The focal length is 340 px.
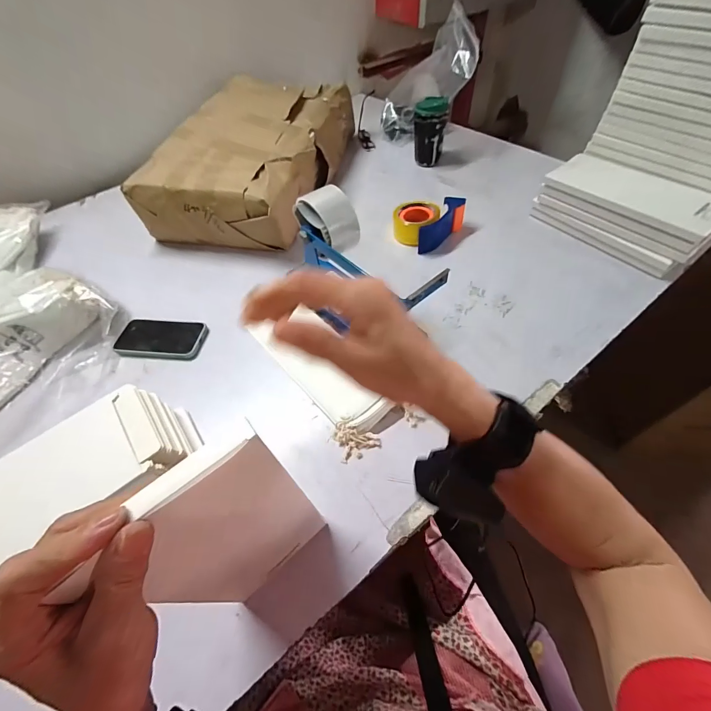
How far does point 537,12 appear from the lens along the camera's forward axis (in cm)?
134.4

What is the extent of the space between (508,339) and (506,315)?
1.96 inches

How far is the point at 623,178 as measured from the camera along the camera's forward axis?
647 millimetres

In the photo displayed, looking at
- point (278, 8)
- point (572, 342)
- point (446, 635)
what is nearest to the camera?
point (446, 635)

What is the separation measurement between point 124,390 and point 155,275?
1.530ft

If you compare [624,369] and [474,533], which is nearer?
[474,533]

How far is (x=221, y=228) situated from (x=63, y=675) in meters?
0.699

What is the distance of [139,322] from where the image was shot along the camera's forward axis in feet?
2.128

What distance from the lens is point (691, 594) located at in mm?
220

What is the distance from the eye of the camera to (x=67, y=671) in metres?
0.166

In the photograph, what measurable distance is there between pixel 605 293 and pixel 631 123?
323 mm

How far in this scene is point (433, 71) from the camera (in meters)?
1.007

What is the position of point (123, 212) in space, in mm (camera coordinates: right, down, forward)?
(-651, -402, 963)

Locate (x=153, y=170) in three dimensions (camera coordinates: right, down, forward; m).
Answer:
(-0.425, -0.390, 0.722)

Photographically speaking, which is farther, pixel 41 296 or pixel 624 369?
pixel 624 369

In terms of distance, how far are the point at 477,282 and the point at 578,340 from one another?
198mm

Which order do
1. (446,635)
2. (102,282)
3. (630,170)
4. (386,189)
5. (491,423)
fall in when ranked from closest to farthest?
(491,423) < (446,635) < (630,170) < (102,282) < (386,189)

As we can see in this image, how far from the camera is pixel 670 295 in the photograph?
2.771ft

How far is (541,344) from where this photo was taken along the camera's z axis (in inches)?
22.09

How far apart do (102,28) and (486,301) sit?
1.314 meters

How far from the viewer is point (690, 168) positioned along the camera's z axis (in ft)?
1.968

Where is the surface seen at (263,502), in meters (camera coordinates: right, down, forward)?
(-0.070, 0.112, 0.262)

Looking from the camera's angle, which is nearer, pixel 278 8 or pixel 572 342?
pixel 572 342
